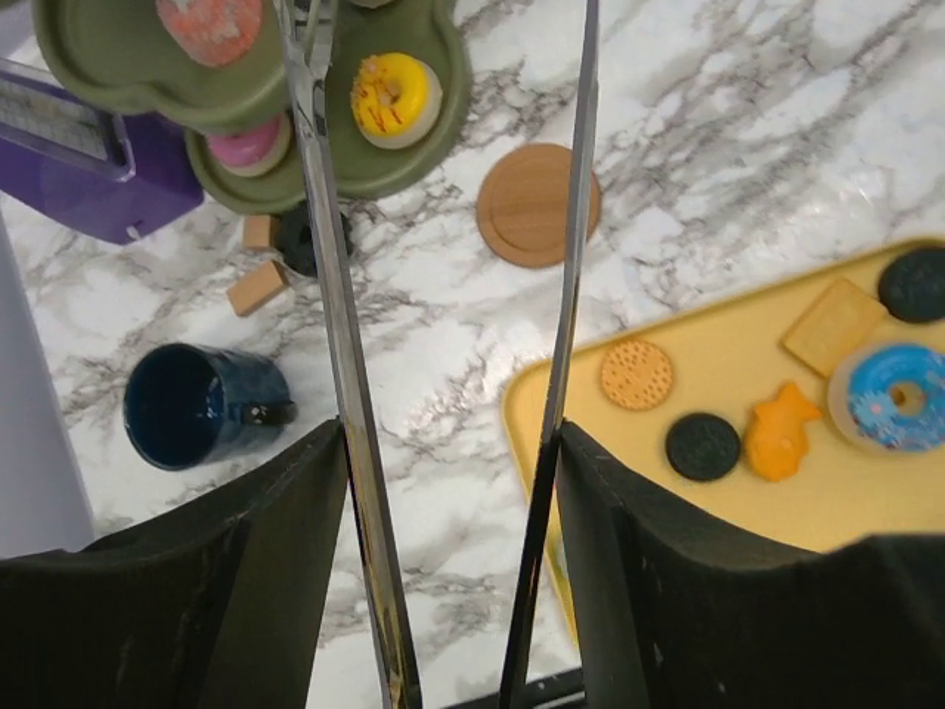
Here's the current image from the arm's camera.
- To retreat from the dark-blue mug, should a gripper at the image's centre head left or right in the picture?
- right
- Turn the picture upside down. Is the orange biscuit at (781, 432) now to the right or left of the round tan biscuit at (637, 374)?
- left
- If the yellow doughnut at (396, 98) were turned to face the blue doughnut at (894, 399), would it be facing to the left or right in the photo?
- right
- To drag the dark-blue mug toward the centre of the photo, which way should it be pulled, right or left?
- right
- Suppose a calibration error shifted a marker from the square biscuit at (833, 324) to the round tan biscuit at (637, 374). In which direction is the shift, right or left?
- left
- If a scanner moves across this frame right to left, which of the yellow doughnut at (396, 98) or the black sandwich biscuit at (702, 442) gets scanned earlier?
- the black sandwich biscuit
